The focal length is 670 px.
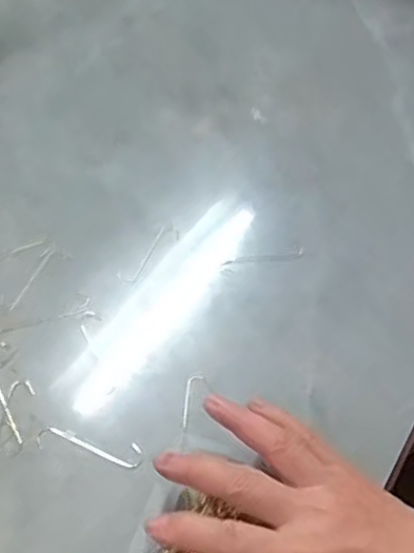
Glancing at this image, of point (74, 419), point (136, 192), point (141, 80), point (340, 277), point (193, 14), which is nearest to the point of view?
point (74, 419)

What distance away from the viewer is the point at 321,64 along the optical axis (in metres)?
0.64

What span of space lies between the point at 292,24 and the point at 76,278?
383 mm

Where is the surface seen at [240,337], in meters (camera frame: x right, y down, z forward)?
(0.022, 0.041, 0.439)

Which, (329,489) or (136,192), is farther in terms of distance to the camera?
(136,192)

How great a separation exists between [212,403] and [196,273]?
0.424 ft

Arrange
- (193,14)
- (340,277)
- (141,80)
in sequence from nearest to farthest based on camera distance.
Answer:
(340,277), (141,80), (193,14)

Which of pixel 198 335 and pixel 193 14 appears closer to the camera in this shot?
pixel 198 335

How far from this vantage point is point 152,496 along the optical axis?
366 millimetres

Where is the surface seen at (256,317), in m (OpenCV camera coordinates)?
(0.034, 0.028, 0.449)

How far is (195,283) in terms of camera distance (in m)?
0.46

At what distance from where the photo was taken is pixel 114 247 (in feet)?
1.61

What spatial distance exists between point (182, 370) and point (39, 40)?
395 mm

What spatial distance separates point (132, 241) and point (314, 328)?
147mm

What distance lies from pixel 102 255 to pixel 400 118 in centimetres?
29.1

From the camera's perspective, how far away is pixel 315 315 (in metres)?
0.46

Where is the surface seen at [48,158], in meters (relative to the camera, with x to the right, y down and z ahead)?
(-0.124, -0.092, 0.550)

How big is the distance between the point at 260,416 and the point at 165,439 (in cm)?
6.4

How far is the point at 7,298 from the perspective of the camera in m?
0.46

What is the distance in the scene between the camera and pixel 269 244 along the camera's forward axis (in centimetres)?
48.0

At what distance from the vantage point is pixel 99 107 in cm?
59.3

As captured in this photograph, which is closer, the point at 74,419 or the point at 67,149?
the point at 74,419

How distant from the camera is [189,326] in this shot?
444mm
